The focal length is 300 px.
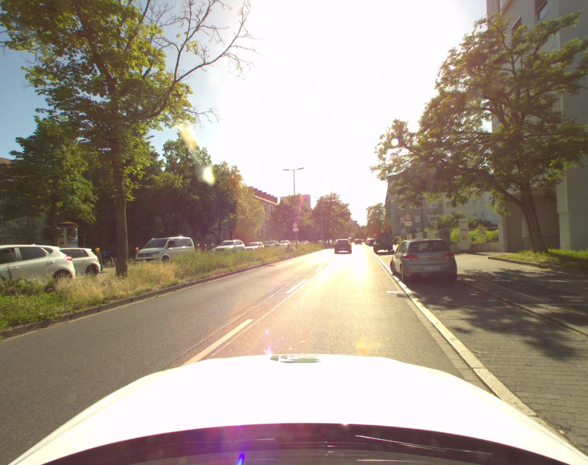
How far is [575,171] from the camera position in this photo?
1481 cm

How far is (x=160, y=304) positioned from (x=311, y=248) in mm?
30550

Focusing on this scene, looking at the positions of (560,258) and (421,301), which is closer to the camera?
(421,301)

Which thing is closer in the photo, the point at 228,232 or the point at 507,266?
the point at 507,266

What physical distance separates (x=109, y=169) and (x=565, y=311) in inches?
483

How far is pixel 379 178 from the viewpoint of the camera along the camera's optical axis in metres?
15.4

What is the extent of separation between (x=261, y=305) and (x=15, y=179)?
88.5 feet

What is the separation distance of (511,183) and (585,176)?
295 centimetres

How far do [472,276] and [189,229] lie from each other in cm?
5276

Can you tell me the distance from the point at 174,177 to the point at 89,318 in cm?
3331

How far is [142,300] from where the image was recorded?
8011mm

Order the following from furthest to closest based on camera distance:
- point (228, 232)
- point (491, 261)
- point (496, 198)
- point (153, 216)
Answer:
point (228, 232) > point (153, 216) > point (496, 198) > point (491, 261)

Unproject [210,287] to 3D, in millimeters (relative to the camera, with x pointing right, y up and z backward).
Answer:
(-2843, -1826, -10200)

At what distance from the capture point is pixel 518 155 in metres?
14.2

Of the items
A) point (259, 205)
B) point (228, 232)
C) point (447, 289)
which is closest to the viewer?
point (447, 289)

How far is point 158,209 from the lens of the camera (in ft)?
120

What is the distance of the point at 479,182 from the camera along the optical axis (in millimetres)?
15786

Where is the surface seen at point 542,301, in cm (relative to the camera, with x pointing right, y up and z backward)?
(518, -143, -636)

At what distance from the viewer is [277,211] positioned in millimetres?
77872

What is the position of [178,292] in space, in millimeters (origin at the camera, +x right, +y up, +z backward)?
(-3556, -1818, -9298)

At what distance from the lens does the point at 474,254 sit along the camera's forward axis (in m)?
20.0

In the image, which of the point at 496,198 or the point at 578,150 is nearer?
the point at 578,150

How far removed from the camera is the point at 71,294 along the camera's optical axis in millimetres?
6883
